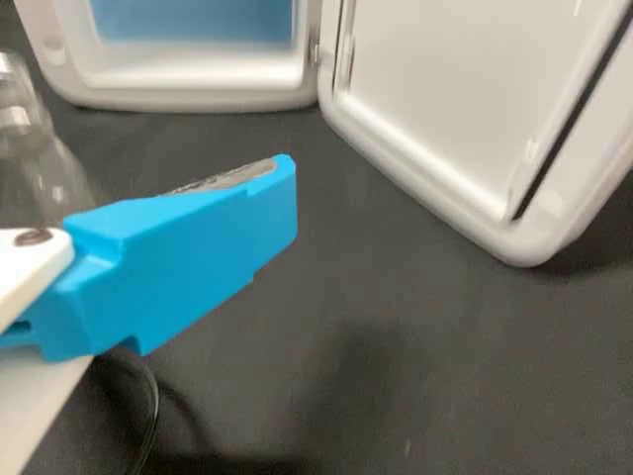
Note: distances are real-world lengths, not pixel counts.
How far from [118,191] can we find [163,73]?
0.468 ft

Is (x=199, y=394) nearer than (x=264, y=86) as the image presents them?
Yes

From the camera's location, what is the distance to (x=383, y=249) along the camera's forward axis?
13.38 inches

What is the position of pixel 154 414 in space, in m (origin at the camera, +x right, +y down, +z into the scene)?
(-0.084, 0.092, 0.224)

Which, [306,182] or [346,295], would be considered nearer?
[346,295]

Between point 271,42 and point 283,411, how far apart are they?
386mm

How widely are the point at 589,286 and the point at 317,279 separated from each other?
205 mm

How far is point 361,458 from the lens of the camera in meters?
0.220

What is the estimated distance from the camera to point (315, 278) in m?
0.311

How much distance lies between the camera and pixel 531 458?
228mm

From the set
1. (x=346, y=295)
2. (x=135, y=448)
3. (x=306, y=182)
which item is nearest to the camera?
(x=135, y=448)

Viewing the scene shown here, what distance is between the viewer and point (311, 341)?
0.888ft

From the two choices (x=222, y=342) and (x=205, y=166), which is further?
(x=205, y=166)

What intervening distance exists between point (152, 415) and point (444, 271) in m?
0.219

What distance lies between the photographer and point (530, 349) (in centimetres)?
28.1

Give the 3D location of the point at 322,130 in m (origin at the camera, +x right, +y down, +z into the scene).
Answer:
(0.006, -0.113, 0.456)

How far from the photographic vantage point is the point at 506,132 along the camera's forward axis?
11.15 inches

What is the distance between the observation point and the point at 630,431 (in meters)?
0.243

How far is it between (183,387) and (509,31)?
0.279m

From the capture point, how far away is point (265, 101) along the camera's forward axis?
17.90 inches

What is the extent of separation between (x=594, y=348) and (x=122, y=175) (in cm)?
38.0

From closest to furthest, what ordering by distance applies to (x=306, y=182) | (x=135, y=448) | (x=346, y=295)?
(x=135, y=448)
(x=346, y=295)
(x=306, y=182)

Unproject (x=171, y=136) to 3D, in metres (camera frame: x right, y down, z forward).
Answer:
(-0.141, -0.097, 0.419)
